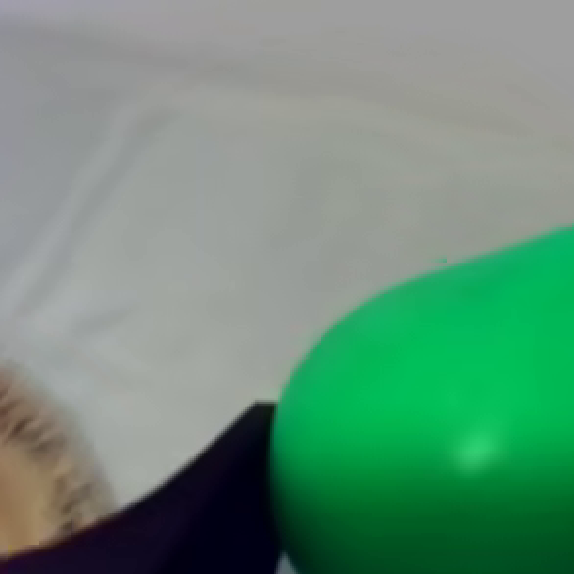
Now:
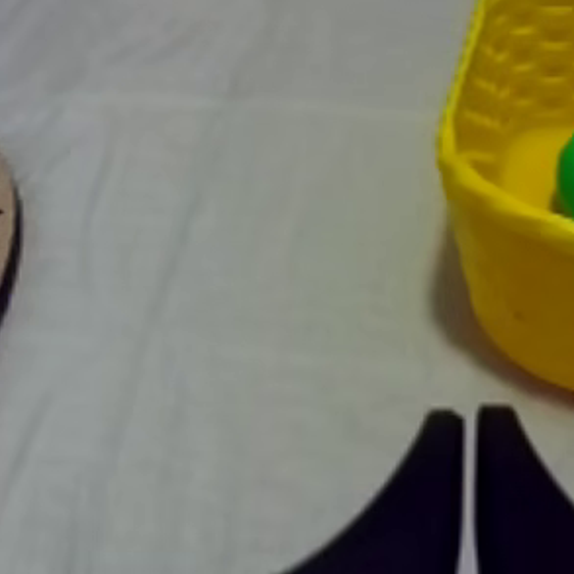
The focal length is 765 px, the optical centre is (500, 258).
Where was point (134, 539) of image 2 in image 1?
out of view
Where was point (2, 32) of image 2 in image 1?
[99, 223]
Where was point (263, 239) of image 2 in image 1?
out of view
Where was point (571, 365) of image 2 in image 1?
out of view
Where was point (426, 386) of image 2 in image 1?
out of view
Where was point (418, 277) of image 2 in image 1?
out of view
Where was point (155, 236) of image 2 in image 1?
out of view
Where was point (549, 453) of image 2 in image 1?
out of view
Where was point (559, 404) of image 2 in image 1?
out of view
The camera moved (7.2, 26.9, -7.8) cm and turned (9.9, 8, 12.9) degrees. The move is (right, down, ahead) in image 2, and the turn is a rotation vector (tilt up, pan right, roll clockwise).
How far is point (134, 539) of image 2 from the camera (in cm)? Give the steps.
In image 1: out of view, so can't triangulate
Estimated depth ≈ 24.0 cm
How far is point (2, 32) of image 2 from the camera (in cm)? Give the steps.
In image 1: (99, 223)
Lens distortion: too large to triangulate
Estimated depth ≈ 44.4 cm
